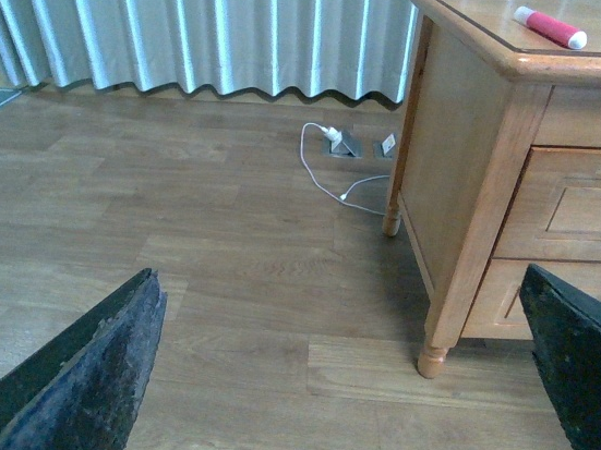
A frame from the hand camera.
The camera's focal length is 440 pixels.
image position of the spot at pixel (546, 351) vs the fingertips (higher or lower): lower
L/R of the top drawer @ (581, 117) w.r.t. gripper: right
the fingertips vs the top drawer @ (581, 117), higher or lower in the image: lower
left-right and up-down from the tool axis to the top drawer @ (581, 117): right 27cm, down 7cm
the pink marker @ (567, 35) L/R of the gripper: right
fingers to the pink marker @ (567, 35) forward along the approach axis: 33cm
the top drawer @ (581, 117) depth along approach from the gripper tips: 32cm
